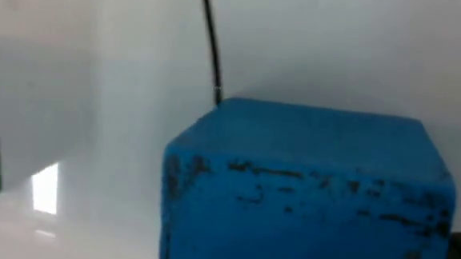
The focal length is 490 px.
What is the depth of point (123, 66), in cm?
14.0
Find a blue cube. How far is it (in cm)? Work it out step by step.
Pixel: (304, 212)
Opposite edges: (161, 205), (453, 214)
Span in pixels = sqrt((453 - 161)^2 + (214 - 205)^2) = 292 px
True span ≈ 5.2 cm
Distance = focal length * true span / span in pixels = 490 * 5.2 / 292 = 8.7 cm
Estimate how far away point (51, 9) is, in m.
0.140
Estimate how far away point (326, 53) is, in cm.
12.8
